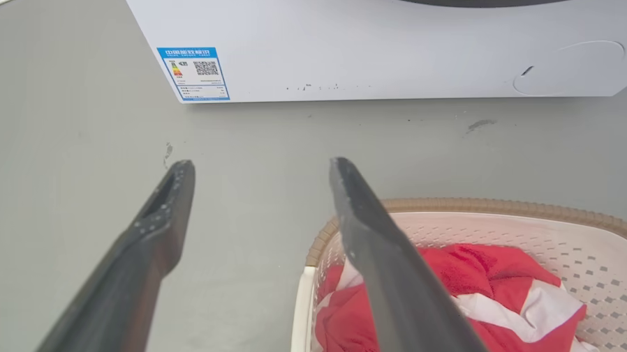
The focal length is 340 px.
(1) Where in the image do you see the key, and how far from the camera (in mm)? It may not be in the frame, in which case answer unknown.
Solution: unknown
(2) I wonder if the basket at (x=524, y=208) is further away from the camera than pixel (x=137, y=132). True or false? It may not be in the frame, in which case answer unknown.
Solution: false
